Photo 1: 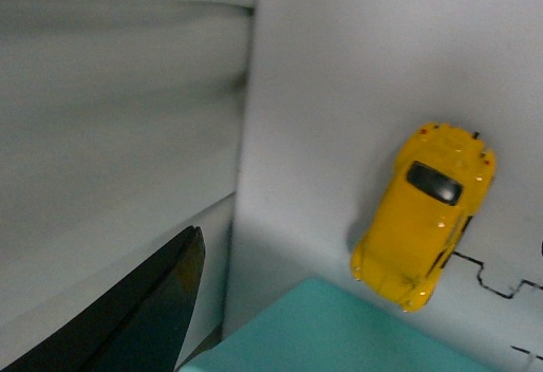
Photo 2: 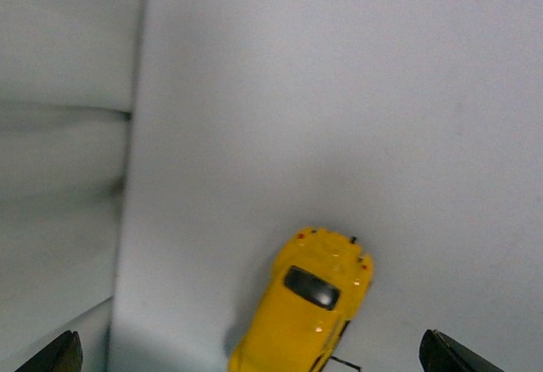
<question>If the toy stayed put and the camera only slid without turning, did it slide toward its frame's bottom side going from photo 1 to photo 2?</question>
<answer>no</answer>
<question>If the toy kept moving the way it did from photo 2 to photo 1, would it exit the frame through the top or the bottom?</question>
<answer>the top</answer>
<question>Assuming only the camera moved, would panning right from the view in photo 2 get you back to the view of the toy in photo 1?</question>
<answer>no</answer>
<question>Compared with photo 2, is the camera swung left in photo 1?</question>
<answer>yes</answer>
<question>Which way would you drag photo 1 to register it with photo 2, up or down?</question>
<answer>down</answer>
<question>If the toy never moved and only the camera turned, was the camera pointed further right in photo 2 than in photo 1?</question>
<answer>yes</answer>
